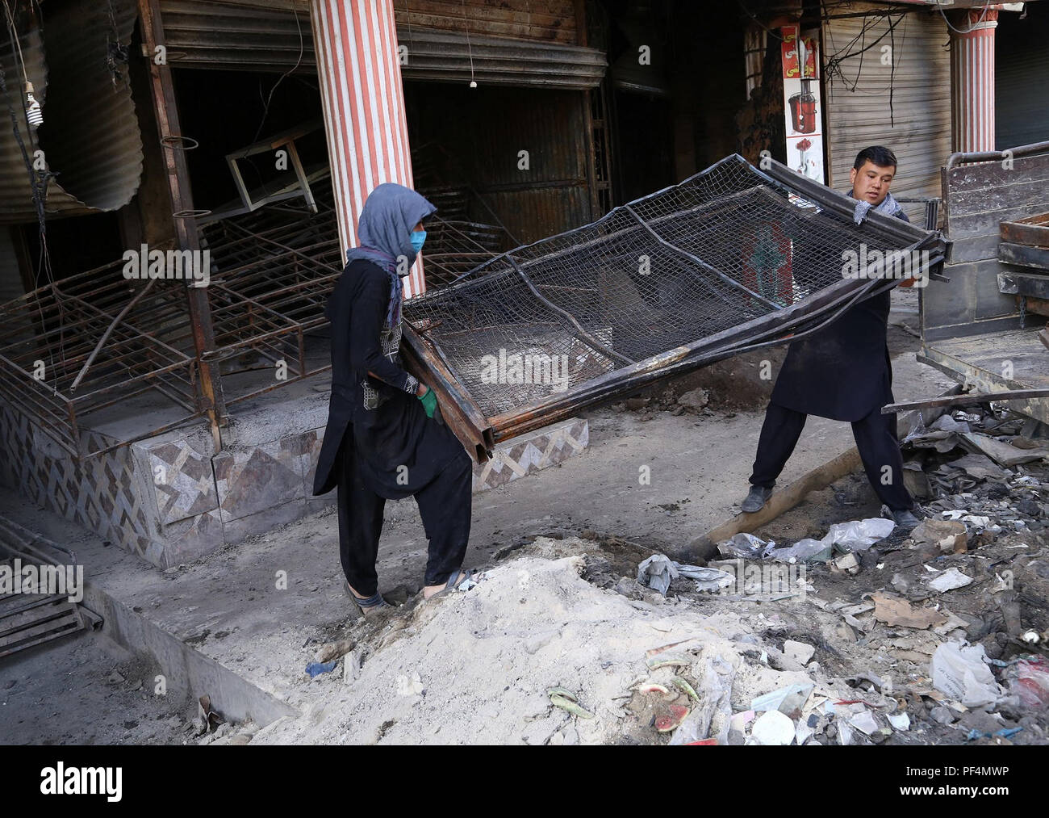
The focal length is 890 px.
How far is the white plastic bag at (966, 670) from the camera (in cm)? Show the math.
Edges: (933, 686), (1001, 686)
True size: about 21.9 cm
Apparent size = 1001 - 933 = 68 px
Distance = focal length * true size / apparent size = 890 * 21.9 / 68 = 286.6 cm
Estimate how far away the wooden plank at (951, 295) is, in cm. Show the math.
Edges: (973, 263), (923, 336)
True size: about 43.9 cm
Apparent size = sqrt((973 - 923)^2 + (336 - 263)^2) = 88 px
Distance = focal length * true size / apparent size = 890 * 43.9 / 88 = 444.0 cm
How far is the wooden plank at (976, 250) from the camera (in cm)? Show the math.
Edges: (949, 252), (998, 245)
True size: about 24.3 cm
Apparent size = sqrt((998 - 949)^2 + (252 - 245)^2) = 49 px
Distance = focal length * true size / apparent size = 890 * 24.3 / 49 = 441.4 cm
